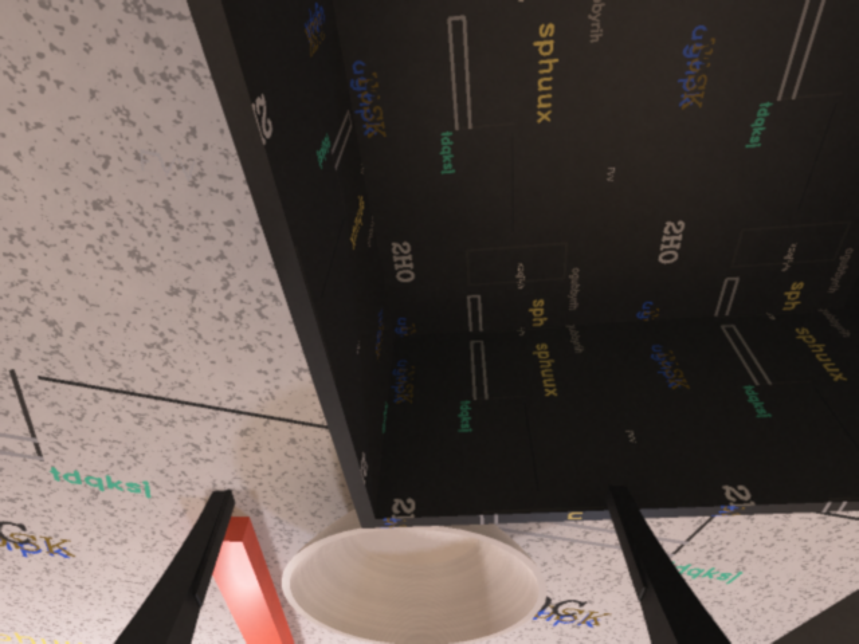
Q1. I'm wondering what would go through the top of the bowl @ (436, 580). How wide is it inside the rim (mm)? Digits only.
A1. 127

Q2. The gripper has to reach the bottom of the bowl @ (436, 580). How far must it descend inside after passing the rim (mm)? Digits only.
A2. 35

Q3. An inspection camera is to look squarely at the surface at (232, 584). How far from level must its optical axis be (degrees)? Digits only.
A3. 90

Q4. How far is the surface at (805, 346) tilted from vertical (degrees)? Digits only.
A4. 0

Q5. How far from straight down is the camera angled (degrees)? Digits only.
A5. 39

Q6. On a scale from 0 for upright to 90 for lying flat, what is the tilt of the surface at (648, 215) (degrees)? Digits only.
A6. 90

